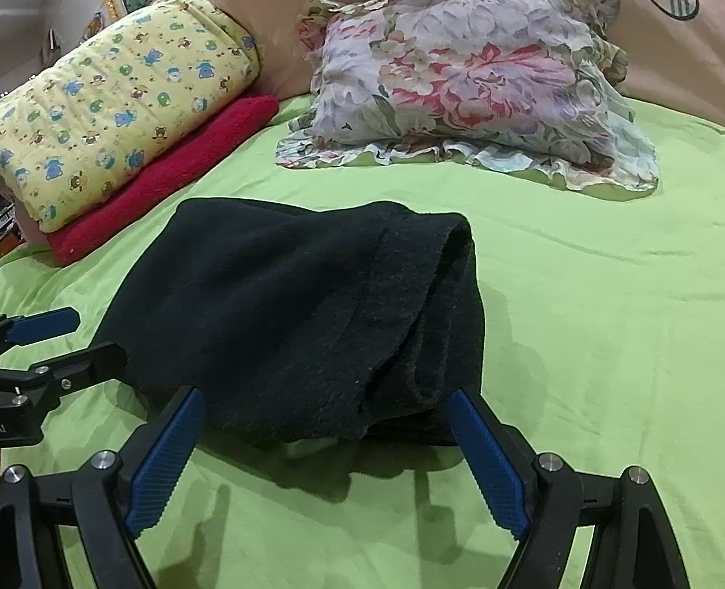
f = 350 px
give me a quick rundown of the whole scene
A folded black cloth item lies on a light green bedsheet, with black gripper fingers with blue pads in front of it. Behind it is a floral pillow with ruffled edges, and to the left a yellow patterned pillow or cushion rests on something red. Part of another gripper shows at the left edge.
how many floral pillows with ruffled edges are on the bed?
There is one floral ruffled pillow.
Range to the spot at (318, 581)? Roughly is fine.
Approximately 119mm.
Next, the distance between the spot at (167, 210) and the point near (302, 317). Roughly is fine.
It's about 379mm.
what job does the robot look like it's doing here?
Folding or handling a black cloth
